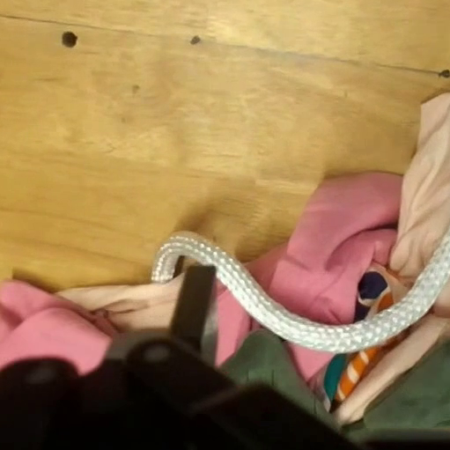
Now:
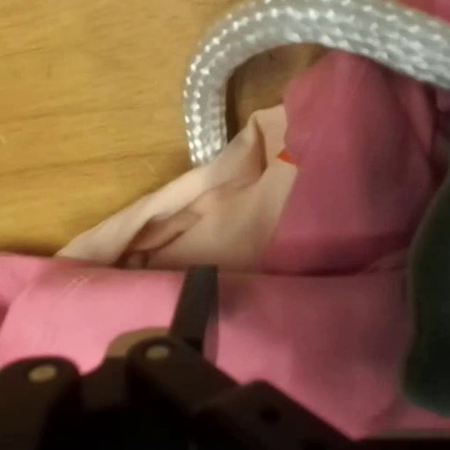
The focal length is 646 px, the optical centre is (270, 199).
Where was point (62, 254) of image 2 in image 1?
[60, 294]
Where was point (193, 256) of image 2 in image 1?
[136, 324]
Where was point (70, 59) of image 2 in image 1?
[113, 201]
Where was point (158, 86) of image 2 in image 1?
[153, 231]
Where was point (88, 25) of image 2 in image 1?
[130, 190]
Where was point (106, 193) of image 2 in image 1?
[100, 273]
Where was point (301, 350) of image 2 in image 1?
hidden
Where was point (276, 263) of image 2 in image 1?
hidden
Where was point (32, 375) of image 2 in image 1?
on the gripper
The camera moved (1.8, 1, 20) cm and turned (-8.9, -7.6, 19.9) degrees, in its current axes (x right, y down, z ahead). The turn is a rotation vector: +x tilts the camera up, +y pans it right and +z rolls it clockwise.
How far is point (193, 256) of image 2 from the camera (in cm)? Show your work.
Same point in image 1: (136, 324)
Lens distortion: small
With the camera's turn undone = (136, 324) rotated by (8.9, 7.6, -19.9) degrees = (255, 245)
Disparity in x = 255 - 193 = 62 px
Pixels from centre = 255 - 270 = -15 px
Depth = (focal length × move right - pixels from centre × move ahead) / disparity = (646 × 1.8 - (-15) × 20) / 62 = (1162.8 - (-300)) / 62 = 1462.8 / 62 = 23.6 cm
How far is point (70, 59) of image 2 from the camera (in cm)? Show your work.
Same point in image 1: (113, 201)
Lens distortion: small
With the camera's turn undone = (113, 201) rotated by (8.9, 7.6, -19.9) degrees = (192, 141)
Disparity in x = 192 - 70 = 122 px
Pixels from centre = 192 - 270 = -78 px
Depth = (focal length × move right - pixels from centre × move ahead) / disparity = (646 × 1.8 - (-78) × 20) / 122 = (1162.8 - (-1560)) / 122 = 2722.8 / 122 = 22.3 cm
